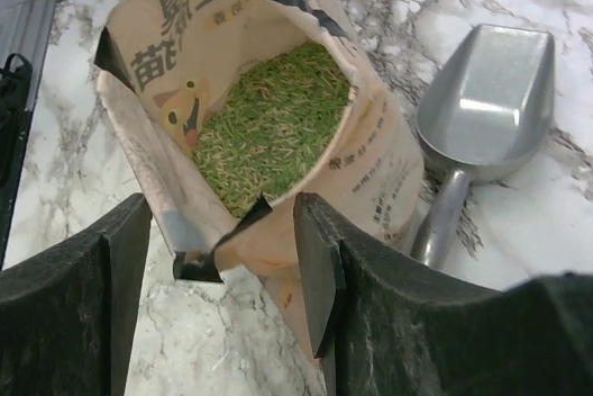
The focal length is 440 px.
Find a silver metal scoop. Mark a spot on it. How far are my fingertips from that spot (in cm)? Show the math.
Where the fingertips would meet: pixel (222, 199), depth ≈ 14.9 cm
Silver metal scoop: pixel (482, 115), depth ≈ 33.5 cm
Forward = object depth - fingertip depth = 33.5 - 14.9 = 18.6 cm
Right of the fingertips ≈ 19.0 cm
Down from the fingertips ≈ -4.1 cm
Straight-line distance = sqrt(forward^2 + right^2 + down^2) = sqrt(18.6^2 + 19.0^2 + (-4.1)^2) = 26.9 cm
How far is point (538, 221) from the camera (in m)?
0.279
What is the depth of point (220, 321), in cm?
30.6
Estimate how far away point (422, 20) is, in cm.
41.5
